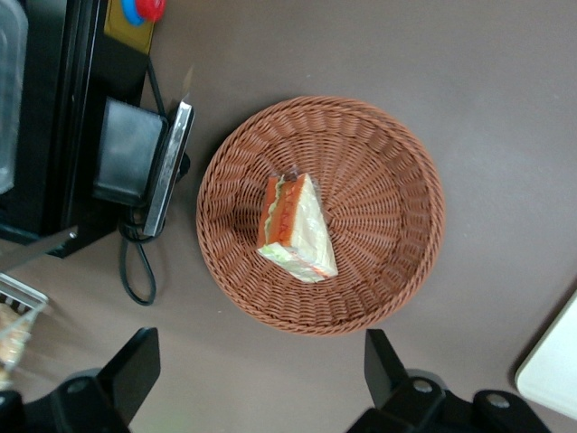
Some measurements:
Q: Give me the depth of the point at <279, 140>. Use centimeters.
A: around 43.5 cm
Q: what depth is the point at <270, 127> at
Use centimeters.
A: around 40.6 cm
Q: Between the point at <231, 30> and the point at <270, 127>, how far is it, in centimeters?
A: around 12.9 cm
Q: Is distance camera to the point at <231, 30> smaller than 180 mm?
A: no
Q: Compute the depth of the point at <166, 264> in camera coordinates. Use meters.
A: around 0.492 m
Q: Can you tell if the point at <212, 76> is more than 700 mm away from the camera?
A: no
